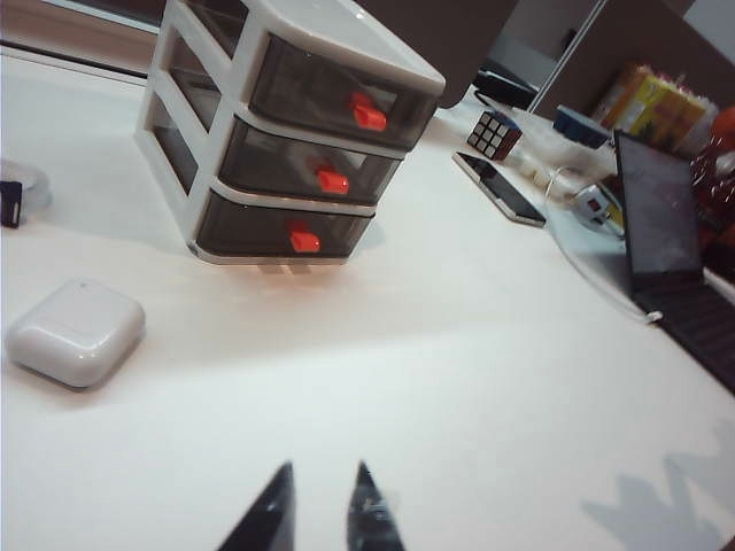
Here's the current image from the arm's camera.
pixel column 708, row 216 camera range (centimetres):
89.7
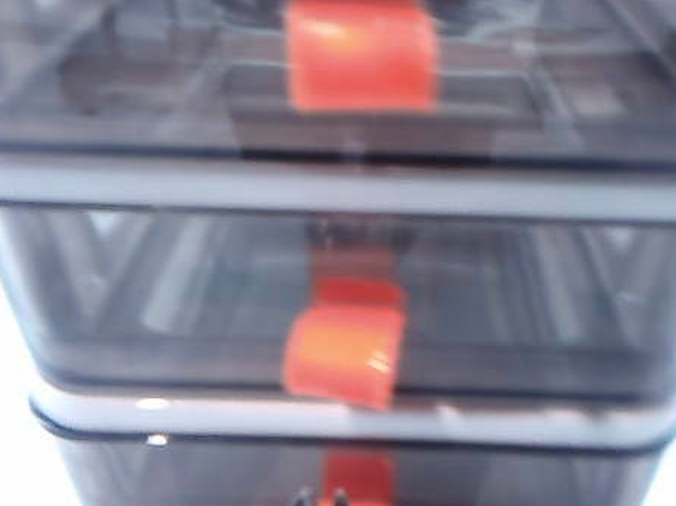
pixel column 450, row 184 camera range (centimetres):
9.4
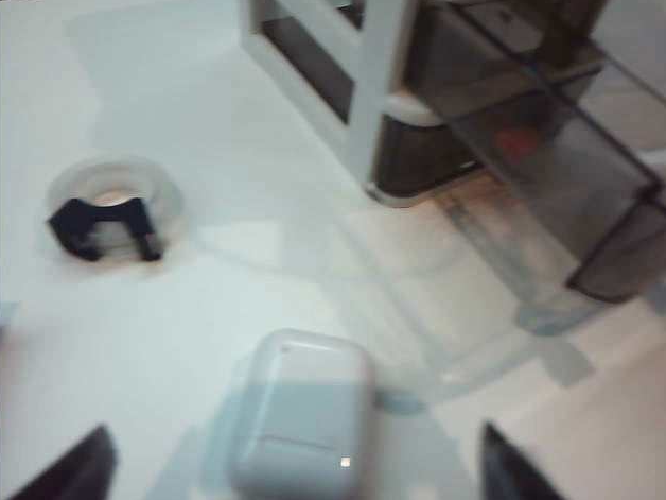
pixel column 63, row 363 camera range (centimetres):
17.3
